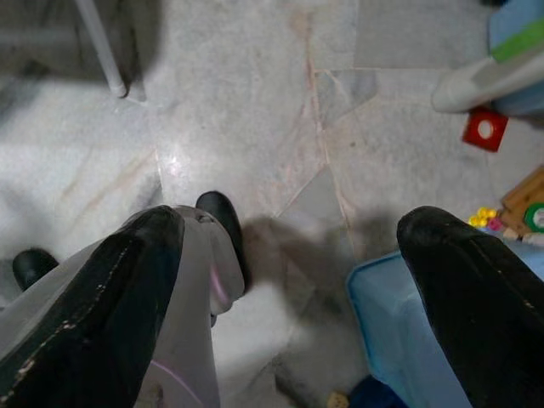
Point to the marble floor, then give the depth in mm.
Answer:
(256, 102), 600 mm

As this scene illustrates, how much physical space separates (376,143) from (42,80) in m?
0.579

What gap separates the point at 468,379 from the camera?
74 millimetres

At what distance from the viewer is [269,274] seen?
2.032 ft

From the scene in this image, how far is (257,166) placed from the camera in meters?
0.605

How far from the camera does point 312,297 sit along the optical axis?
628 mm

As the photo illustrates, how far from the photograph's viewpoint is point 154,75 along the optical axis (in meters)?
0.582

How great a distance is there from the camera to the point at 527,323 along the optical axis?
2.30 inches

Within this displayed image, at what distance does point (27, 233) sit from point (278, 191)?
431mm

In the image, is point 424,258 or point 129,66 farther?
point 129,66

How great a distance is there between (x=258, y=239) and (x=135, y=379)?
1.793ft

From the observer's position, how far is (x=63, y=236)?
0.583 metres

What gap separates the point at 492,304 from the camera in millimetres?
65

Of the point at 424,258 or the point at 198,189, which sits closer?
the point at 424,258

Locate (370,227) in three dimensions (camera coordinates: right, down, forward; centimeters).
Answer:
(17.8, 5.1, 63.1)

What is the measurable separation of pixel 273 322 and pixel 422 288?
57.0 cm

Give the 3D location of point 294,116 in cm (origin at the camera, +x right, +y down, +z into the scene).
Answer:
(3.8, -14.8, 60.7)
